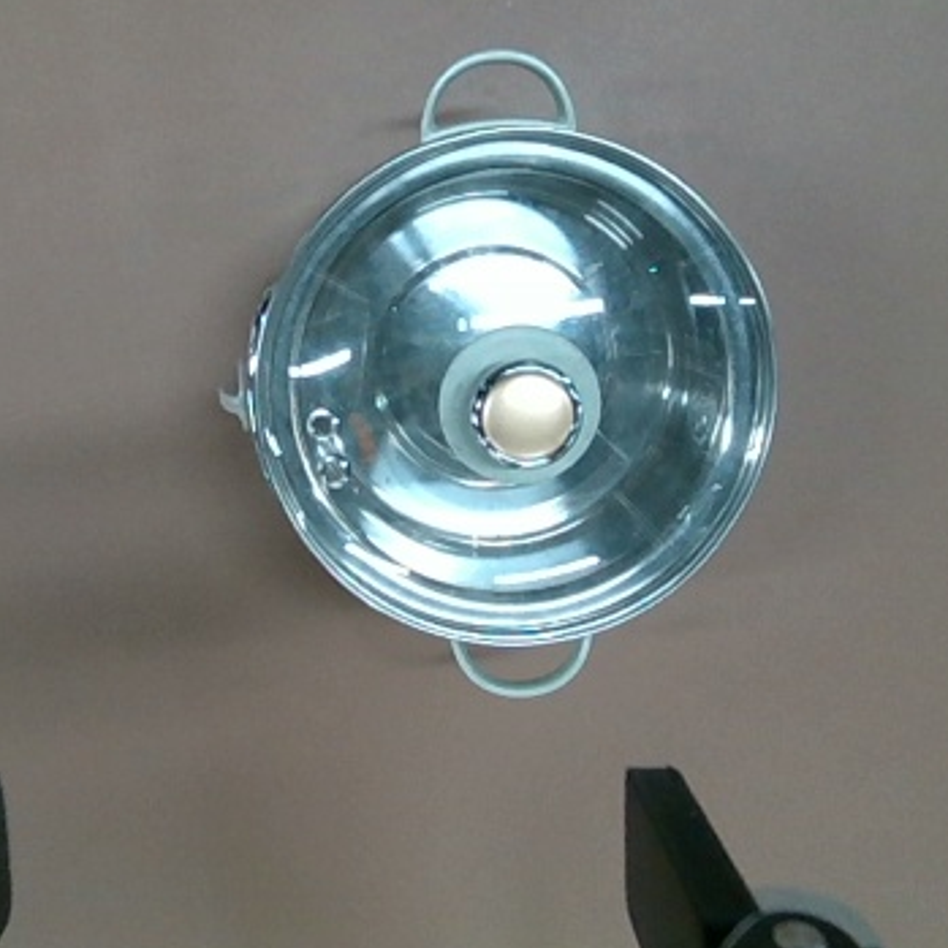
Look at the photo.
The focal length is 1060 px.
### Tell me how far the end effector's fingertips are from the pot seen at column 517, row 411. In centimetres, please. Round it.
About 29 centimeters straight-line.

